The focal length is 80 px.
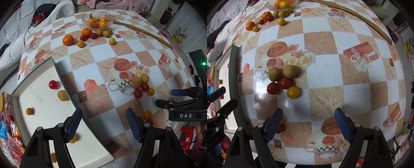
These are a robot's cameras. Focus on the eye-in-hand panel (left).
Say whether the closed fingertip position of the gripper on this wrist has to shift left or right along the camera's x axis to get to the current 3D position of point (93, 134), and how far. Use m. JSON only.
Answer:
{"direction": "left", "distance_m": 0.025}

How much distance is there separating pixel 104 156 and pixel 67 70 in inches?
9.51

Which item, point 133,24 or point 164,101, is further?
point 133,24

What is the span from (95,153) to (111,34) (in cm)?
38.0

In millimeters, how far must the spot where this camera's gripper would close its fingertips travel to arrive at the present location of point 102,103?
50

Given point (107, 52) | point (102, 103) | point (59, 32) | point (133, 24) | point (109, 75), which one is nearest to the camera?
point (102, 103)

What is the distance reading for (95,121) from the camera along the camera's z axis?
0.168 meters

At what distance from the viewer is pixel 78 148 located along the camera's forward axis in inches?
5.54

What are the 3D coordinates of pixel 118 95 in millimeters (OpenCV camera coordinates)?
(33, 17, 189)

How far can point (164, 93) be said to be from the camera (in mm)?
198

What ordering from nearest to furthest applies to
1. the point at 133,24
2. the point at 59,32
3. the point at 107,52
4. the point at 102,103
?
the point at 102,103
the point at 107,52
the point at 59,32
the point at 133,24

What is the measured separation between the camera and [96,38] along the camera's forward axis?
9.49 inches

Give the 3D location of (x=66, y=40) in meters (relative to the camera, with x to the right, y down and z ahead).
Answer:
(-0.119, -0.152, 0.201)

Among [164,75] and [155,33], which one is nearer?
[164,75]

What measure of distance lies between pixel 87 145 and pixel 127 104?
0.138 metres

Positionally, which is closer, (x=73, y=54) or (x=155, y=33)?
(x=73, y=54)

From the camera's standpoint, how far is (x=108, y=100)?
0.183 m

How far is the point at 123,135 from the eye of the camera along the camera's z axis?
0.161 meters

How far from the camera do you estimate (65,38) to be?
19.8 cm

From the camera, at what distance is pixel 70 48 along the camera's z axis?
22.1 cm

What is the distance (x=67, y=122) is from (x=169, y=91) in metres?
0.290

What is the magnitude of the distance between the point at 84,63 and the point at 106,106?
127mm

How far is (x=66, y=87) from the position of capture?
0.185m

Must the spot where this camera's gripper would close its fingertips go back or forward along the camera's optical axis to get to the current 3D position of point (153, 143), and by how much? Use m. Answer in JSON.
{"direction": "back", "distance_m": 0.085}

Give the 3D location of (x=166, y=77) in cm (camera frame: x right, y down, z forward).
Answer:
(21.8, -3.6, 21.6)

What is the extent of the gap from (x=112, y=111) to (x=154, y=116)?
0.118m

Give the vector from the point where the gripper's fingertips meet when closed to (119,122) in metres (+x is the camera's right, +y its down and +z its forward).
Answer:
(0.035, 0.044, 0.040)
